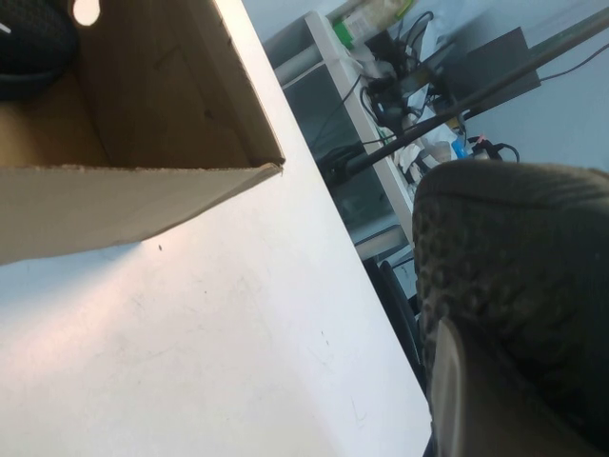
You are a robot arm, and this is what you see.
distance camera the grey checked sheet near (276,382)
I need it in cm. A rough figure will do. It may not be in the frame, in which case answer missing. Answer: missing
Locate any box wall with one point. It may not be in the frame, in which case answer missing. Answer: (143,104)
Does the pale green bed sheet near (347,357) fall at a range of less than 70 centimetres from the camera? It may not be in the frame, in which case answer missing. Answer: missing
